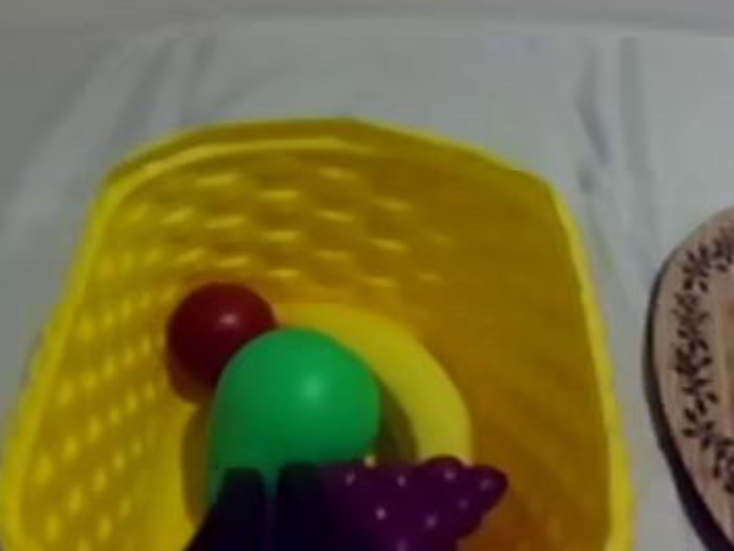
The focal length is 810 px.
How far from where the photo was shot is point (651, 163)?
0.51 meters

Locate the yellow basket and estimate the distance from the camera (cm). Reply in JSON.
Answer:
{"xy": [512, 321], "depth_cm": 33.5}

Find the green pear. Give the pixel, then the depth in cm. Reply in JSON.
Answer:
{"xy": [292, 404], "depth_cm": 30.1}

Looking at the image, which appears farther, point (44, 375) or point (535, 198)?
point (535, 198)

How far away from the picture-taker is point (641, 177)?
0.50 m

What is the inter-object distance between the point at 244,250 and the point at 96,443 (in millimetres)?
123

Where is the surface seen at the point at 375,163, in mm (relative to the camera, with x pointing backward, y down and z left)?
(-355, -50, -4)

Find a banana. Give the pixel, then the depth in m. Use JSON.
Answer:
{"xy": [427, 383], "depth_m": 0.355}

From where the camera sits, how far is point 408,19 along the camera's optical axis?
0.65 m

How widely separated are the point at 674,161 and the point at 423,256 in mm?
239

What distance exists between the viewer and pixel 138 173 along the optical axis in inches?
12.98

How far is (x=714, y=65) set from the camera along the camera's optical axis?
0.60 m

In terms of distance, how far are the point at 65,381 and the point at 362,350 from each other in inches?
5.73

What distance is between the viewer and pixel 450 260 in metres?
0.37

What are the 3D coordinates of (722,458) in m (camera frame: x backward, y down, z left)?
(-0.346, 0.083, -0.170)

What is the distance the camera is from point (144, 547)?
0.31 m

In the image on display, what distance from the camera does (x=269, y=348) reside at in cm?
31.5

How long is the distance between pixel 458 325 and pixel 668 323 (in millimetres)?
121

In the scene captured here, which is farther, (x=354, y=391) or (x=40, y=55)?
(x=40, y=55)

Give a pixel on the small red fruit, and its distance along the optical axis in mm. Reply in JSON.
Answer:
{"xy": [219, 327], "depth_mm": 347}

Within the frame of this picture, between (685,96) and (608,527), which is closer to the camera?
(608,527)
